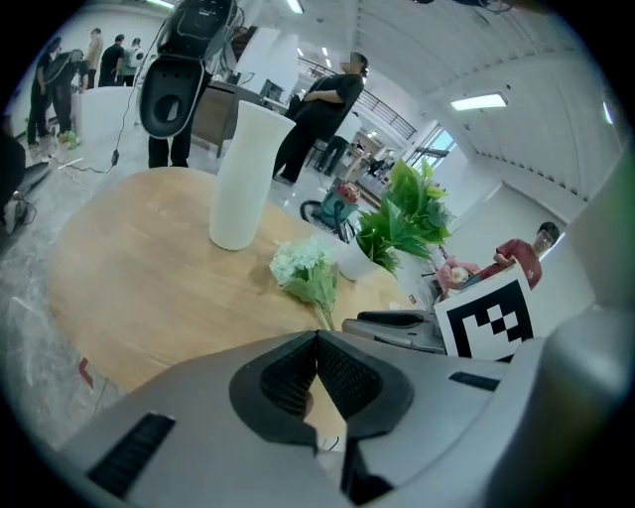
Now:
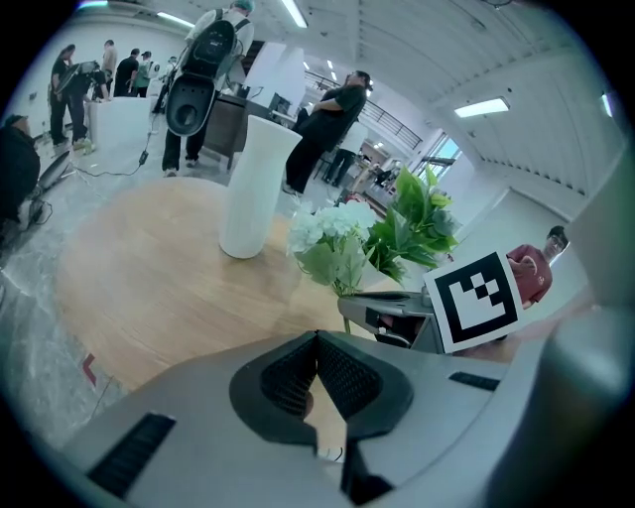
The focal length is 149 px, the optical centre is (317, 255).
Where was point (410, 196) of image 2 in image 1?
[405, 187]
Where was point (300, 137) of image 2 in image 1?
[293, 124]
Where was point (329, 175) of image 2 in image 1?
[322, 163]
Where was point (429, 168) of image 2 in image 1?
[424, 160]
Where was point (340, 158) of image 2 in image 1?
[333, 146]
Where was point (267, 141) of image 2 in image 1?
[258, 128]
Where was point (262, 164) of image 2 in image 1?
[254, 152]
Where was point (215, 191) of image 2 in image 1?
[205, 181]
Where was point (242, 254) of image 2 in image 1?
[234, 245]
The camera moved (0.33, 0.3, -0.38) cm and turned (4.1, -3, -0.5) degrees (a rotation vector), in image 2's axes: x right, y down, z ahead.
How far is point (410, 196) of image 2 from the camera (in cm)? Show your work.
Match in image 1: (405, 187)
Lens distortion: too large to triangulate
Estimated depth ≈ 27.1 cm
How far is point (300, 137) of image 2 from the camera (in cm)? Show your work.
Match in image 1: (293, 124)
Lens distortion: too large to triangulate
Estimated depth ≈ 17.6 cm
